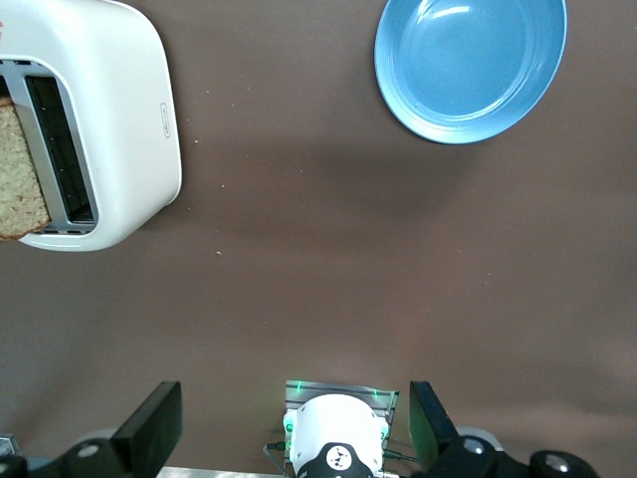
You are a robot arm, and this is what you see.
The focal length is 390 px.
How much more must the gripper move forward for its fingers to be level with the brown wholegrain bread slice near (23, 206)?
17.5 cm from the fingertips.

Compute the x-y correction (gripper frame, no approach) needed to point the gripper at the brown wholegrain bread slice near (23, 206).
You'd go 24.9 cm to the left and 7.9 cm up.

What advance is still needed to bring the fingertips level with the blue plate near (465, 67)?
About 28.9 cm along the axis.

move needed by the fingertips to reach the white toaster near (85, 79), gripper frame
To get to the white toaster near (85, 79): 18.0 cm to the left, 18.1 cm up and 15.8 cm forward.

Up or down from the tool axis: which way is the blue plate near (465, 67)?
To aim directly at the blue plate near (465, 67), the end effector must shift, in its own frame, up.

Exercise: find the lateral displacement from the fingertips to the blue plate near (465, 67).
For the blue plate near (465, 67): 17.1 cm to the right.

